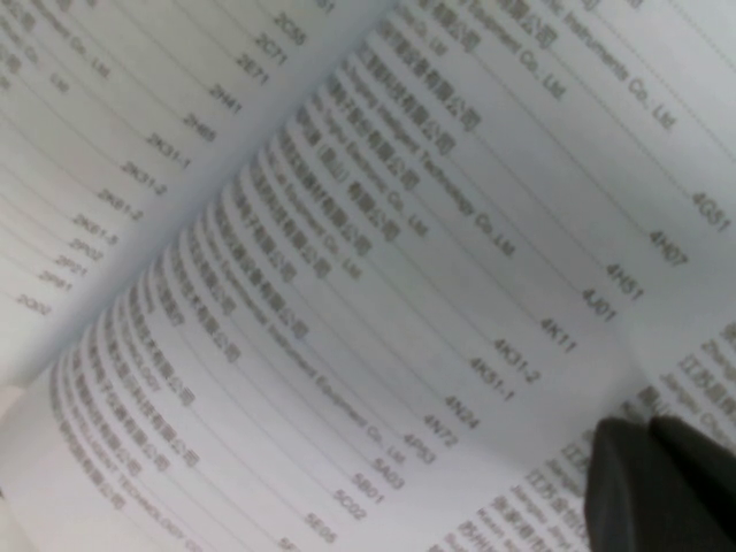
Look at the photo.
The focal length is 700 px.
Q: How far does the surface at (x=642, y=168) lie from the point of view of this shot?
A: 0.118 m.
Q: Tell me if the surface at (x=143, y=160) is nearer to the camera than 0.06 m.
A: No.
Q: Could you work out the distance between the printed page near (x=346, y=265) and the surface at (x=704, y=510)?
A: 0.069 m.
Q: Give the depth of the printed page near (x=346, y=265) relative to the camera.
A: 0.128 m.
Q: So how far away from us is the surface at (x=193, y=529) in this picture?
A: 0.140 m.
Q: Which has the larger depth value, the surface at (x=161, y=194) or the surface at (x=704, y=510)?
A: The surface at (x=161, y=194).
